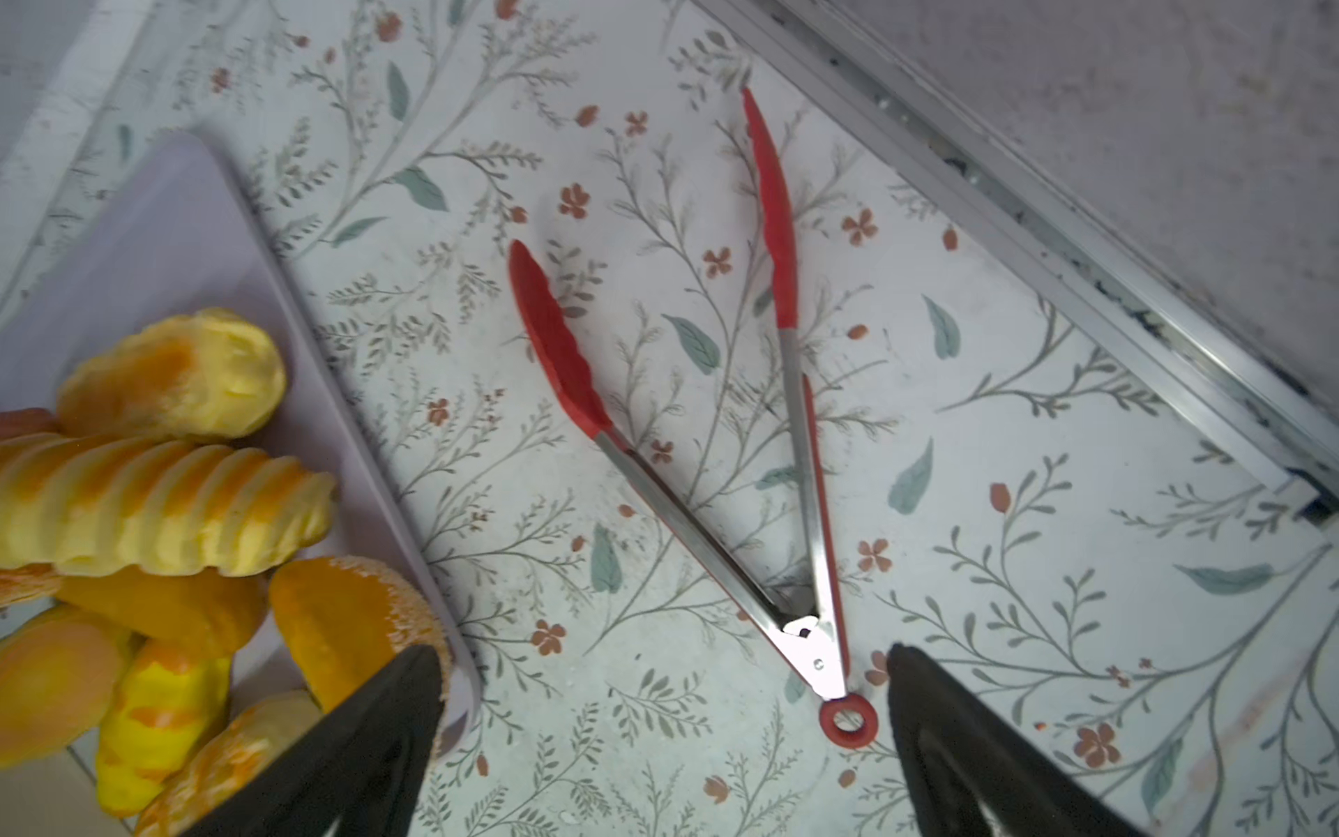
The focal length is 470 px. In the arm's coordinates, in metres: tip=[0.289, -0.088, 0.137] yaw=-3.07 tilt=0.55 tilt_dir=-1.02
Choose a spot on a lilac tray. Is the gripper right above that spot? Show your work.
Lilac tray: at (169, 254)
Spot straight below the gripper: (733, 527)
Gap right in the image: about -0.360 m
Gap up in the image: about 0.145 m
Image right, in the arm's axes = (cos(yaw), sin(yaw)) = (cos(-3.07), sin(-3.07)) = (-0.997, -0.072)
Image up, in the arm's axes = (-sin(yaw), cos(yaw)) = (0.072, -0.997)
Move = gap right * image right + gap up * image up = -0.360 * (-0.997, -0.072) + 0.145 * (0.072, -0.997) = (0.369, -0.119) m
Target = tip + move = (0.289, -0.088) + (0.369, -0.119) = (0.658, -0.207) m
Length of the move = sqrt(0.369^2 + (-0.119)^2) = 0.388 m
Lined up (within 0.02 m)? 0.388 >= 0.02, so no
